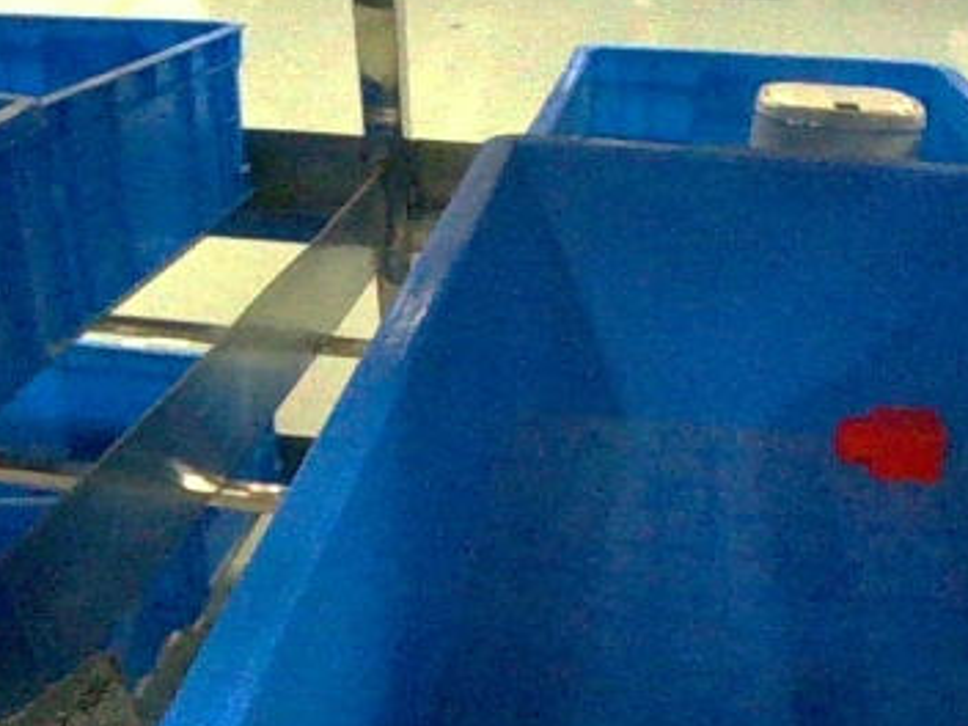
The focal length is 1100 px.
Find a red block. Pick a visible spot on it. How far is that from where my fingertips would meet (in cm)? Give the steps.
Where the fingertips would meet: pixel (591, 694), depth ≈ 10.1 cm
Red block: pixel (892, 446), depth ≈ 63.3 cm
Forward = object depth - fingertip depth = 63.3 - 10.1 = 53.2 cm
Right of the fingertips ≈ 22.1 cm
Down from the fingertips ≈ -2.2 cm
Distance = sqrt(forward^2 + right^2 + down^2) = sqrt(53.2^2 + 22.1^2 + (-2.2)^2) = 57.6 cm
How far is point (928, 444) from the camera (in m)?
0.628
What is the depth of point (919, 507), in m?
0.615
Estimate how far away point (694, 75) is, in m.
0.996
